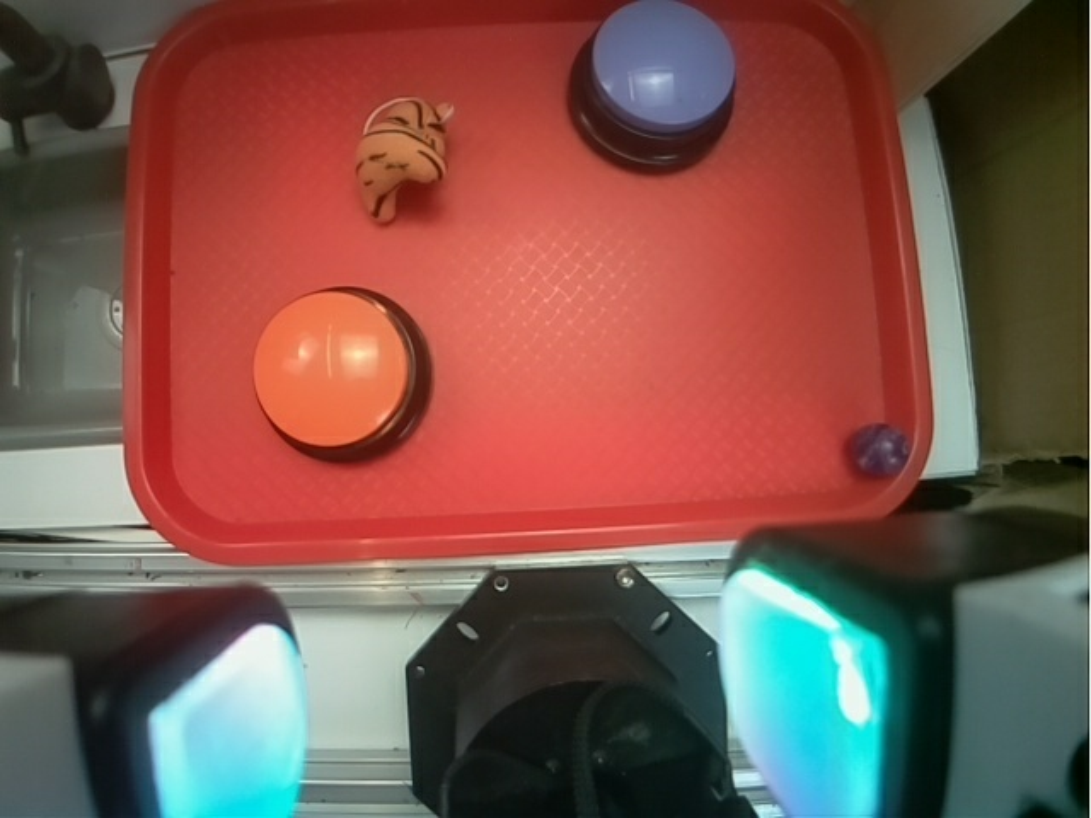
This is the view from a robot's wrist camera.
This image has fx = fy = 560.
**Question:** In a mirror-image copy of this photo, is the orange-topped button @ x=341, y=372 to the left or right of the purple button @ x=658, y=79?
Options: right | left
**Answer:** right

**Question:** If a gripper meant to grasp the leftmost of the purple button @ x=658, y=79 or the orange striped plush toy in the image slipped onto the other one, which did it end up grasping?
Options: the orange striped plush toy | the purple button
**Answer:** the purple button

